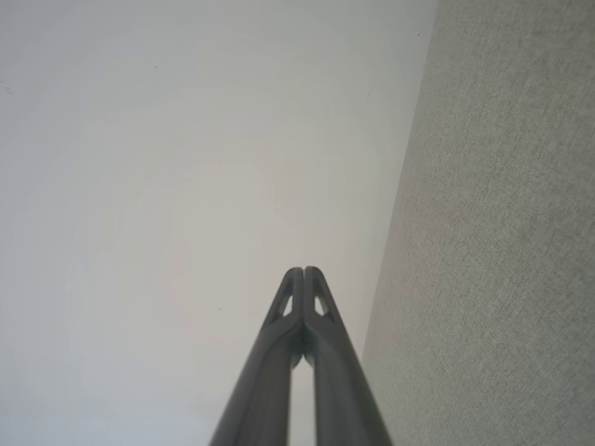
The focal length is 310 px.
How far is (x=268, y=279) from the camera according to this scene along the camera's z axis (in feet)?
2.15

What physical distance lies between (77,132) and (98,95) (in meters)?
0.07

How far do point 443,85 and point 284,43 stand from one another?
0.31 meters

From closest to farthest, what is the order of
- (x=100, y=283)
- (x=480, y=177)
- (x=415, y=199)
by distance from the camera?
(x=480, y=177) < (x=415, y=199) < (x=100, y=283)

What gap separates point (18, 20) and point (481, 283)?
26.31 inches

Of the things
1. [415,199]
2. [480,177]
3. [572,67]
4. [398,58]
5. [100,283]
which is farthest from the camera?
[100,283]

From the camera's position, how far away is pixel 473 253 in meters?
0.21

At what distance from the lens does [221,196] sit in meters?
0.57

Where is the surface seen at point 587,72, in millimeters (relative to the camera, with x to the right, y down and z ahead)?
(127, -67, 127)

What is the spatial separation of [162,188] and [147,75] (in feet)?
0.61

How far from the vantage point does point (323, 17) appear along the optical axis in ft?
1.52

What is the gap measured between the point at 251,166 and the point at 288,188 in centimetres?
7.7

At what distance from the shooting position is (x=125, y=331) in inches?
26.78

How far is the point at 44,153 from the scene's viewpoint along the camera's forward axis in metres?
0.51

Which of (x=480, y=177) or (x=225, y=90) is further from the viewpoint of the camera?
(x=225, y=90)

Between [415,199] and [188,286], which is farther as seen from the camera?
[188,286]

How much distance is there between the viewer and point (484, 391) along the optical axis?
19.9 cm

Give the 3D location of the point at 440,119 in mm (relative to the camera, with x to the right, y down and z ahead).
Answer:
(128, -92, 270)

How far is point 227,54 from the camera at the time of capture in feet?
1.58

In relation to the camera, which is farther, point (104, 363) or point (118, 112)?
point (104, 363)

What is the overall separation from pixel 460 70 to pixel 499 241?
5.61 inches

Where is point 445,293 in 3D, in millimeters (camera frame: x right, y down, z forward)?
(122, 58, 250)

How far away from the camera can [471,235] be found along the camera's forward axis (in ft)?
0.70
